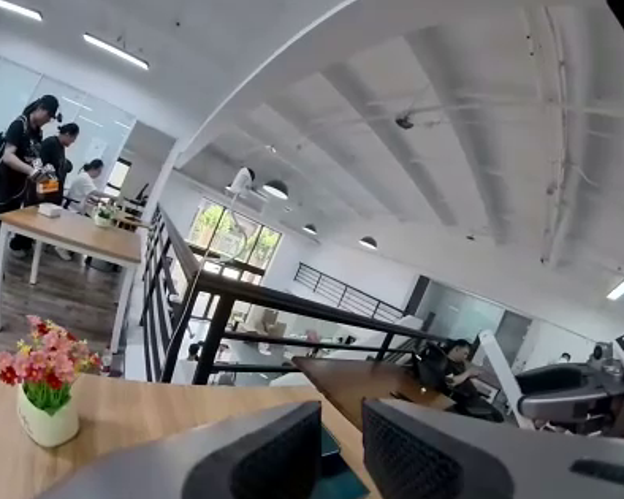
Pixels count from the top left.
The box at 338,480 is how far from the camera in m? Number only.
0.39

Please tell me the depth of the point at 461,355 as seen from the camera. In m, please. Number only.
2.16

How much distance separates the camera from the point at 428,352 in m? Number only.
1.58

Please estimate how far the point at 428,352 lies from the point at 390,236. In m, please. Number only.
5.25

